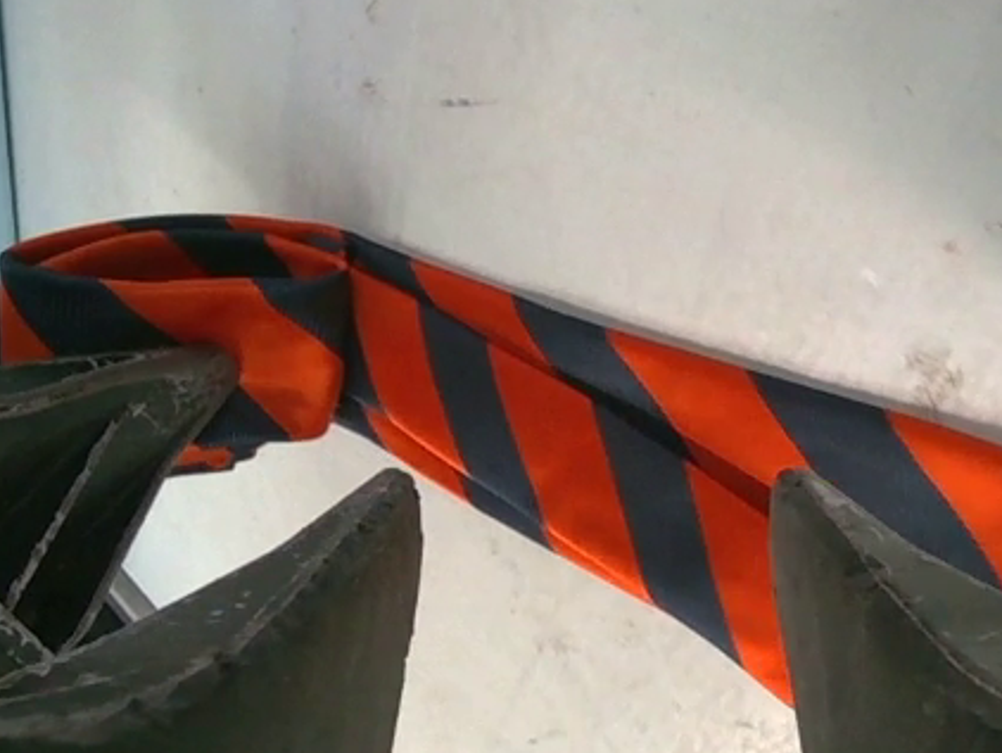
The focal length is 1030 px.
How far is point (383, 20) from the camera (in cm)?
24.3
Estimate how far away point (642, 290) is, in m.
0.22
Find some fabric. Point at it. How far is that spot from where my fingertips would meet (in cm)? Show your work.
Where the fingertips would meet: at (590, 490), depth ≈ 14.9 cm
Fabric: at (618, 443), depth ≈ 22.2 cm
Ahead = object depth - fingertip depth = 22.2 - 14.9 = 7.3 cm
Right of the fingertips ≈ 0.6 cm
Down from the fingertips ≈ -0.1 cm
Total distance = sqrt(ahead^2 + right^2 + down^2) = sqrt(7.3^2 + 0.6^2 + (-0.1)^2) = 7.3 cm
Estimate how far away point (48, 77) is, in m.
0.35
